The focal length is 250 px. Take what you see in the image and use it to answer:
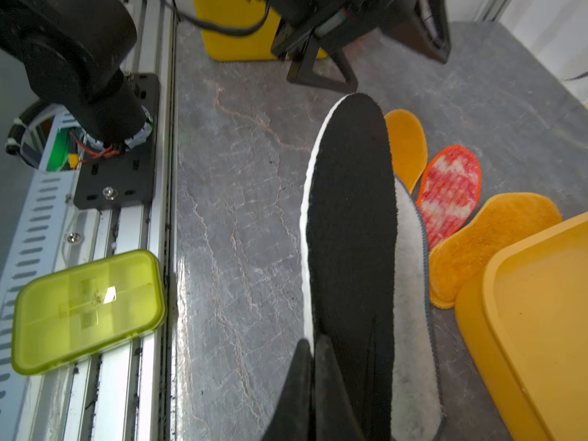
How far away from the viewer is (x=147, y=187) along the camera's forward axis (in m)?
0.28

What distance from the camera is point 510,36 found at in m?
0.52

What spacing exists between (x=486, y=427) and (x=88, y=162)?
45.7 cm

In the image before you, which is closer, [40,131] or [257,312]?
[257,312]

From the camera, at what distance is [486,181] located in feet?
1.08

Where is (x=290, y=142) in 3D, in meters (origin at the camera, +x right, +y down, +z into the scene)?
(-0.004, -0.101, 0.340)

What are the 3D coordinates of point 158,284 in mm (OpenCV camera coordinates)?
(-118, 53, 229)

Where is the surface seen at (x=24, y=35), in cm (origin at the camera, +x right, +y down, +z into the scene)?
(-18.9, -12.1, 18.5)

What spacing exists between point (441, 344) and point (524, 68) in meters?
0.56

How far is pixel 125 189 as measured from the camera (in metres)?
0.28

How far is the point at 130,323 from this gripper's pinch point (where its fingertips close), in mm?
183

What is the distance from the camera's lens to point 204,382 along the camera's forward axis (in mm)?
216

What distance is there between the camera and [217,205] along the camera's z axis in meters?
0.29

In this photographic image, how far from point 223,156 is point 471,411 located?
0.36 m

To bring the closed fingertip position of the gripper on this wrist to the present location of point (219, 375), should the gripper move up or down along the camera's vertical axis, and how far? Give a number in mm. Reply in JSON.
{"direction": "down", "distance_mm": 74}

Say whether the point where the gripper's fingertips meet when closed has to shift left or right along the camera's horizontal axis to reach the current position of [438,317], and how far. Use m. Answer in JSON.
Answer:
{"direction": "right", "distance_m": 0.141}

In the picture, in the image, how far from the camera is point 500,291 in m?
0.25

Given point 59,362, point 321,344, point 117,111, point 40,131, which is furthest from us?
point 40,131

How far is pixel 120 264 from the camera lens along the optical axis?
0.756 feet

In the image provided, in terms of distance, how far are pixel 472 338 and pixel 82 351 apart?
0.32 meters

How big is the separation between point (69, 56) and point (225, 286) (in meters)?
0.21

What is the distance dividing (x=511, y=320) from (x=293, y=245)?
235 millimetres

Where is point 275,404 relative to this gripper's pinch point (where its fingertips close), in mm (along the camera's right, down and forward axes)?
(-22, 94, 115)

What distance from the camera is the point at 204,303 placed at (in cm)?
24.3

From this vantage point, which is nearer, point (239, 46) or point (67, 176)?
point (67, 176)

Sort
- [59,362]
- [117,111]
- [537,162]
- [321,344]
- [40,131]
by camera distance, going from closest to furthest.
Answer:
[321,344] < [59,362] < [117,111] < [40,131] < [537,162]

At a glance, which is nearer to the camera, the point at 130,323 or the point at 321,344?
the point at 321,344
